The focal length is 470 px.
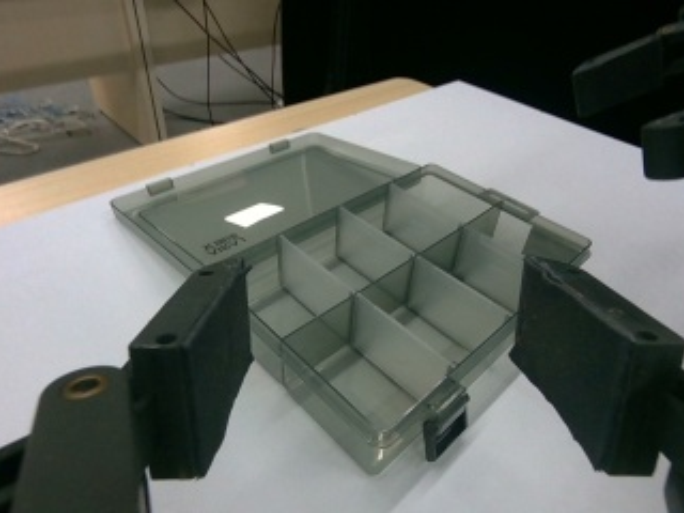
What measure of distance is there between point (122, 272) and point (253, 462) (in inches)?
6.26

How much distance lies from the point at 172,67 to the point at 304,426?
8.370 ft

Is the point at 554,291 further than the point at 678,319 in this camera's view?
No

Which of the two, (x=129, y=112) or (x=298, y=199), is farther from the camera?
(x=129, y=112)

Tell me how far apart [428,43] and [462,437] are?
3.865 ft

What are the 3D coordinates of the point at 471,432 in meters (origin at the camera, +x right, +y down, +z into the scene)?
(0.064, 0.087, 0.226)

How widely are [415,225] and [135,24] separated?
150.2 cm

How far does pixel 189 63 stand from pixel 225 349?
8.742 ft

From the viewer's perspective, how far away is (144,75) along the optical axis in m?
1.55

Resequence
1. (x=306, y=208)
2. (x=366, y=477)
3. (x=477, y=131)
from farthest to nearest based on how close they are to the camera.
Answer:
(x=477, y=131)
(x=306, y=208)
(x=366, y=477)

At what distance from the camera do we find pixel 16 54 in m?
1.30

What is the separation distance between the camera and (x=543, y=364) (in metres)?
0.09

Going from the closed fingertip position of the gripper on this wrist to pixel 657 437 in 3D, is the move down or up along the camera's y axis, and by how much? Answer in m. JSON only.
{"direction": "down", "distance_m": 0.020}

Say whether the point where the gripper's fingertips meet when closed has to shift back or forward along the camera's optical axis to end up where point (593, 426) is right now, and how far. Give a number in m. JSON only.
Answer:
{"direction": "back", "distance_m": 0.038}

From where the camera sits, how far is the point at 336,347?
0.829 feet

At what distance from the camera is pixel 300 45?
4.695 feet

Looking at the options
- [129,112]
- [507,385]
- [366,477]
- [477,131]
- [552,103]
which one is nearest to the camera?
[366,477]

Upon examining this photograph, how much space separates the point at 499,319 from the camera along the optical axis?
0.780 feet

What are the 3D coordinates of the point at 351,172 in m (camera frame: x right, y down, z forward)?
(0.009, -0.075, 0.415)

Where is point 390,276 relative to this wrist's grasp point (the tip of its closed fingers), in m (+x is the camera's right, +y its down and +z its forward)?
(0.015, 0.004, 0.142)

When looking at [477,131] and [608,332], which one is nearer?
[608,332]

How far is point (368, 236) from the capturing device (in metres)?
0.29

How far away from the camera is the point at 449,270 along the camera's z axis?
309mm

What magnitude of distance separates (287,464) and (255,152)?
0.29 meters

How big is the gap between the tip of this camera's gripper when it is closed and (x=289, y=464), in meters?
0.13

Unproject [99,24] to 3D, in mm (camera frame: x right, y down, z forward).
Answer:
(-732, -701, 1400)

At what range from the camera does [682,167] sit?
161 mm
